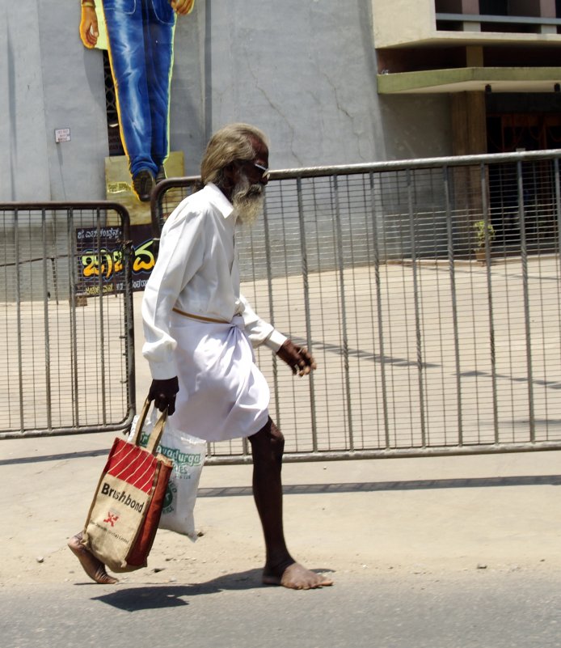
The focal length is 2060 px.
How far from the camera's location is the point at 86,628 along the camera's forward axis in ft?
26.5

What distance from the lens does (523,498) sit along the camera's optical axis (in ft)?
37.3

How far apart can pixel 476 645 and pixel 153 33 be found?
31466 millimetres

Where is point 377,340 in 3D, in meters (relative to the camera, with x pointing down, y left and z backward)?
(0.11, -0.67, -14.19)

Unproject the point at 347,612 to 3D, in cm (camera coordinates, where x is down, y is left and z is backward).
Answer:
(115, -27, -824)

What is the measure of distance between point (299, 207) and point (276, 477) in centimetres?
342

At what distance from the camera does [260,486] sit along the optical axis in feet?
28.5

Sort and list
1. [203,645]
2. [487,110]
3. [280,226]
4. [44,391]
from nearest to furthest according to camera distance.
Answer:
[203,645] < [280,226] < [44,391] < [487,110]

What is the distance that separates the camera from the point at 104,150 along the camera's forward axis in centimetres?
3822

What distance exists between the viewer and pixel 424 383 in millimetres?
13805

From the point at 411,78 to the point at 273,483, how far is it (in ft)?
108

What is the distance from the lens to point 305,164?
40.9 meters

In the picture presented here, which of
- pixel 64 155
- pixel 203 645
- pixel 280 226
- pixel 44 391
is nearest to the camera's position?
pixel 203 645

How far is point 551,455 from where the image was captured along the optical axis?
43.5 ft

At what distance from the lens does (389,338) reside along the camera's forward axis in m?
13.4

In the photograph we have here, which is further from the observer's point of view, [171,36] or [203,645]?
[171,36]

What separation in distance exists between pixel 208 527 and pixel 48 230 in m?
4.14

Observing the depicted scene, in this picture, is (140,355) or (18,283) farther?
(140,355)

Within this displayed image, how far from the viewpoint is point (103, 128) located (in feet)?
125

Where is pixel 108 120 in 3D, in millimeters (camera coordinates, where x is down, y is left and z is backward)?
(-3824, 3225, -38656)

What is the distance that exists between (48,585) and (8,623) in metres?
1.06

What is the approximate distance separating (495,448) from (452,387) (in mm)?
3610

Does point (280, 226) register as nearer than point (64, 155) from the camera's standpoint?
Yes
